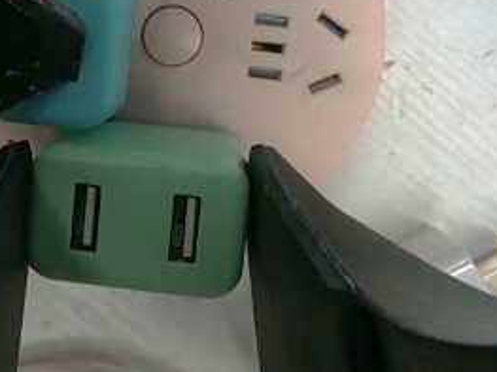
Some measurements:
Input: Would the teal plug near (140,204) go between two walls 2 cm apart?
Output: No
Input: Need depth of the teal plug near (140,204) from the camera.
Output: Approx. 13.1 cm
